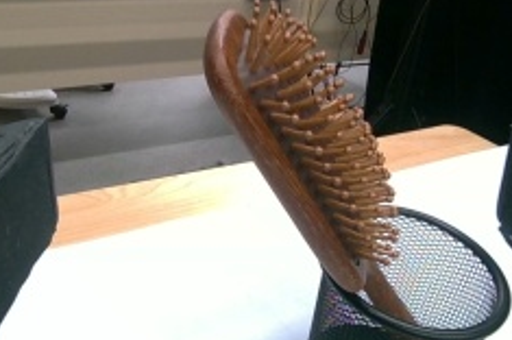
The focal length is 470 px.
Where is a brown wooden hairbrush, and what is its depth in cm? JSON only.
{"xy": [273, 86], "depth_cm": 16.9}
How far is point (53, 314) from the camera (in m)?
0.301
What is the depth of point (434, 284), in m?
0.265
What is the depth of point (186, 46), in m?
1.491
